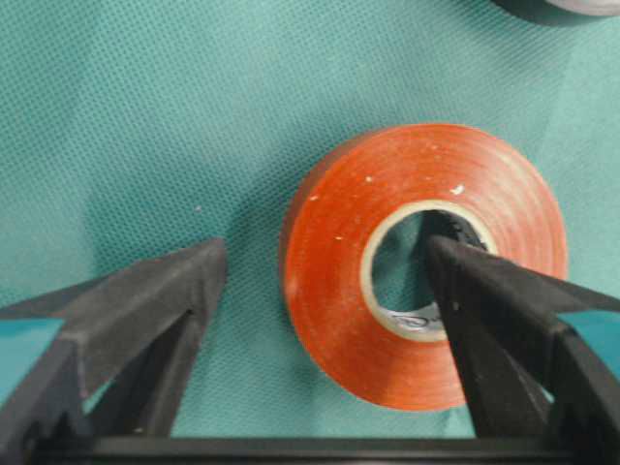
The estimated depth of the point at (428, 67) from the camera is 163 mm.
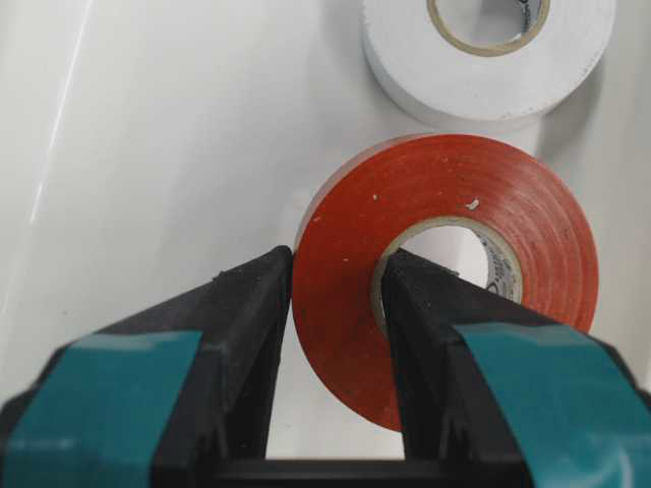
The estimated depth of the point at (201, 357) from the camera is 79 mm.
